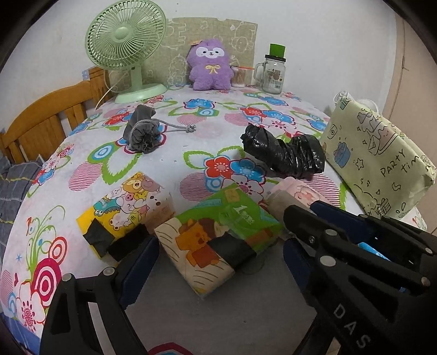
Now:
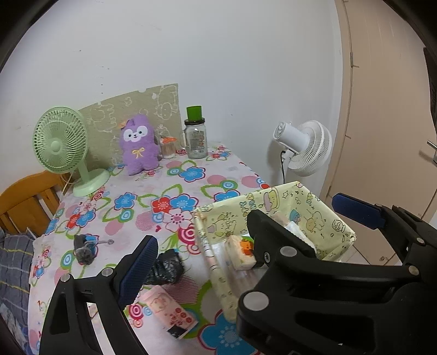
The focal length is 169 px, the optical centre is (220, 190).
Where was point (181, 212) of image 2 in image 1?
[281, 121]
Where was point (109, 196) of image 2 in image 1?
[172, 100]
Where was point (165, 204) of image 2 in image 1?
[257, 112]
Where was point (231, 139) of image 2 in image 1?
[294, 91]
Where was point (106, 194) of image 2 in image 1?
[167, 99]
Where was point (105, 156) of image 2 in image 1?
[161, 73]
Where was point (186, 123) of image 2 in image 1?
[267, 56]
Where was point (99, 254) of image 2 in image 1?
[168, 142]
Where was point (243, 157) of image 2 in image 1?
hidden
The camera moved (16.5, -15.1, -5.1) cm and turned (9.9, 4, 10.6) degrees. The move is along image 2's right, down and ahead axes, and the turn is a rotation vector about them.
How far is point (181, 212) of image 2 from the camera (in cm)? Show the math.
In image 1: (281, 121)
Lens distortion: too large to triangulate
Depth by eye ≈ 37.7 cm
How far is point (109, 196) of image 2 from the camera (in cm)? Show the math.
In image 1: (172, 100)
Lens distortion: too large to triangulate
Depth by eye ≈ 44.2 cm
